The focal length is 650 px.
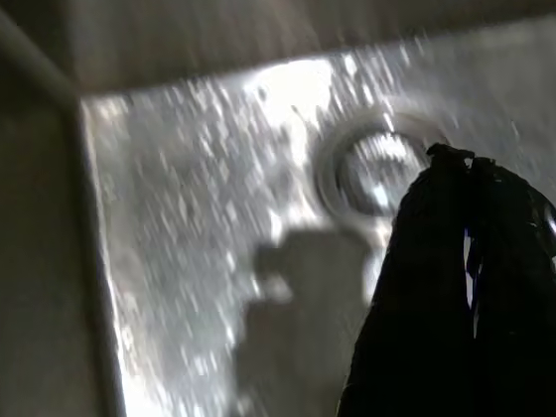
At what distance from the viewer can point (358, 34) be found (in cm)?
54.1

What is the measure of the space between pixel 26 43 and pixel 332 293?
28.3 cm

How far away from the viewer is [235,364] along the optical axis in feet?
1.69

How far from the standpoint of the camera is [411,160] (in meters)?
0.53

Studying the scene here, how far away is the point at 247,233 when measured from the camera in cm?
54.0

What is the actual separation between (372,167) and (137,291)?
0.21m

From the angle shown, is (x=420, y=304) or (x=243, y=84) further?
(x=243, y=84)

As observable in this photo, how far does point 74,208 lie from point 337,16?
25.6cm

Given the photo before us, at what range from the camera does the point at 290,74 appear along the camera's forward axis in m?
0.56

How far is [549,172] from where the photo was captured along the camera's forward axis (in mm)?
510

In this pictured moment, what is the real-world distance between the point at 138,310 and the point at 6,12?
0.23 metres

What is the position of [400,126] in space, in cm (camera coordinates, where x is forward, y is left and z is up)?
(54.5, -10.6, 7.0)

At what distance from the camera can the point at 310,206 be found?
1.770 ft

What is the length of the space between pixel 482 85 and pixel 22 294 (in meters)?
0.38

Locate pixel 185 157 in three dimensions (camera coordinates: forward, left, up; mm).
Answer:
(560, 72, 42)

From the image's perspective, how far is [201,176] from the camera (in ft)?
1.82

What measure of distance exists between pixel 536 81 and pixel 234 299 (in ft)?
1.03

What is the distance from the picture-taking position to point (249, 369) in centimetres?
51.4

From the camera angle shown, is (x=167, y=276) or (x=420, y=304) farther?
(x=167, y=276)

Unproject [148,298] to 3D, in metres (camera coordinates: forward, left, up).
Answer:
(0.538, 0.098, -0.072)
